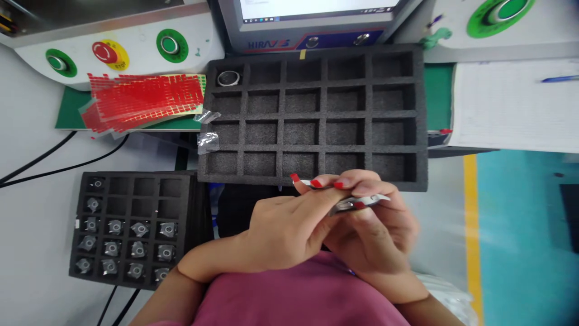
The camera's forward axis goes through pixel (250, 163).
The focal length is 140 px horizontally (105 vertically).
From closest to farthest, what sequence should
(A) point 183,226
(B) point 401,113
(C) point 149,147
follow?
(B) point 401,113
(A) point 183,226
(C) point 149,147

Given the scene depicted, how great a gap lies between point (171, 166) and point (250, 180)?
72.4cm

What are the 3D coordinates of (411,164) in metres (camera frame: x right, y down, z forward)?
(0.248, 0.003, 0.222)

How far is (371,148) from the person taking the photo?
0.224 metres

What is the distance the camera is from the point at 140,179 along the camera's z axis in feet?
1.214

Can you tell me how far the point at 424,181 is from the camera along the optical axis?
21.6 centimetres

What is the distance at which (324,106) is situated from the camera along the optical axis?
239 millimetres

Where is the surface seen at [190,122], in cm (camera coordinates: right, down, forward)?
(-12.8, -11.9, 31.6)

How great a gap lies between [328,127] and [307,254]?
244 millimetres

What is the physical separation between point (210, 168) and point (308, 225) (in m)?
0.215

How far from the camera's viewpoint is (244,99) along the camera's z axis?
10.18 inches

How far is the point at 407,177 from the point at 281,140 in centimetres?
21.0

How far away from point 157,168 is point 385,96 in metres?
0.903

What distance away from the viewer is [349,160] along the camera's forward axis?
0.802 feet

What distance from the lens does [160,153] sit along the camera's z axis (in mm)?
748

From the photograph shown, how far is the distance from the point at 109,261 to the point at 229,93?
60.4 cm

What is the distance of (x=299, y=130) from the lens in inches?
10.20

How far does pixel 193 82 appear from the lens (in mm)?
291

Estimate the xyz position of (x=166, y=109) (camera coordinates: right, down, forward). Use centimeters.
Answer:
(-16.6, -14.5, 29.2)

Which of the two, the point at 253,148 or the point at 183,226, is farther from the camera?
the point at 183,226

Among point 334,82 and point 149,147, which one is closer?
point 334,82

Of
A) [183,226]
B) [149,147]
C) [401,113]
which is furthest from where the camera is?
[149,147]

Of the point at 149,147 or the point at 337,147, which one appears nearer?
the point at 337,147
